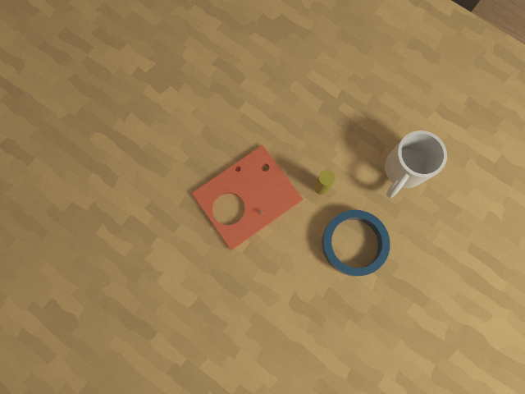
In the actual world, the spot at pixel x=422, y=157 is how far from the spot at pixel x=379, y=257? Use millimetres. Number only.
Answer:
181
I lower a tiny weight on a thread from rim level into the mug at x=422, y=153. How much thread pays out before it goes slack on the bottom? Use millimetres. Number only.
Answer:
66
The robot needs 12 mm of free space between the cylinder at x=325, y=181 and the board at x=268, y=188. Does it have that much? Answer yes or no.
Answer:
Yes
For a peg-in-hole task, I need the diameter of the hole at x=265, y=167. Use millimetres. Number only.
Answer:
13
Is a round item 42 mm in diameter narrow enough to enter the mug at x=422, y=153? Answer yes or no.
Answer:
Yes
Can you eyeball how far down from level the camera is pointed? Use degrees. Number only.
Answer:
78
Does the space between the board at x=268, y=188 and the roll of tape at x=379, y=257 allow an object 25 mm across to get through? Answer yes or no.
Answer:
Yes
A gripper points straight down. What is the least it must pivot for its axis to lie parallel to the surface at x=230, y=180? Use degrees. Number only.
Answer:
90
